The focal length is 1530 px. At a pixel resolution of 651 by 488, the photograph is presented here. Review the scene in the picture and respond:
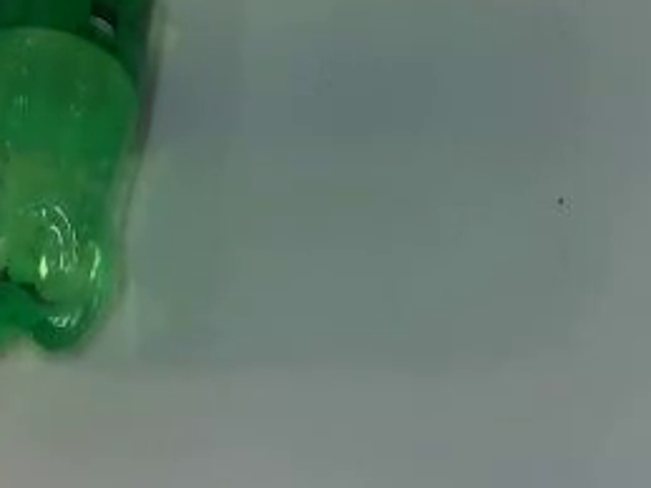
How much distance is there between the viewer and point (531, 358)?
481 mm

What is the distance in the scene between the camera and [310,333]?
49.7 cm

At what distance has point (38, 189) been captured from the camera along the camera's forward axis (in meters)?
0.488

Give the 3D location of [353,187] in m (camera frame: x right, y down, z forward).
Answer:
(0.010, -0.020, 0.538)

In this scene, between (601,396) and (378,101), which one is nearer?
(601,396)

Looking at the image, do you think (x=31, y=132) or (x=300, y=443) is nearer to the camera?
(x=300, y=443)

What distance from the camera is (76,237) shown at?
48.3 cm

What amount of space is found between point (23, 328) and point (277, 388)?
0.081m

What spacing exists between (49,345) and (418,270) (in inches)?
4.78

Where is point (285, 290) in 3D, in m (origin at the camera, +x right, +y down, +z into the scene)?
(-0.013, 0.015, 0.510)

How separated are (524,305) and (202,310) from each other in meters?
0.106

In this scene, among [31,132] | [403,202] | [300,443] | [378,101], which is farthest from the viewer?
[378,101]

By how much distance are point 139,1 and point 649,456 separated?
0.245m

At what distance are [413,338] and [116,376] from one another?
0.312 feet

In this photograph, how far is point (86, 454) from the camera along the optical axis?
0.475m

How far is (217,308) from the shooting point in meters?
0.508

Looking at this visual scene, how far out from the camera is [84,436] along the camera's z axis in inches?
18.87

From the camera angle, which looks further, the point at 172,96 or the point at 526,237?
the point at 172,96

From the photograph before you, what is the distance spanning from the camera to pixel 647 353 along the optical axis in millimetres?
478

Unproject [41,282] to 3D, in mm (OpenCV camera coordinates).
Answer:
(-86, 12, 474)

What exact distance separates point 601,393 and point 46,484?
0.562 feet

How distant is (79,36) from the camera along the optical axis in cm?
51.9

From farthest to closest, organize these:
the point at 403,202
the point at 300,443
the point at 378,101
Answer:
1. the point at 378,101
2. the point at 403,202
3. the point at 300,443
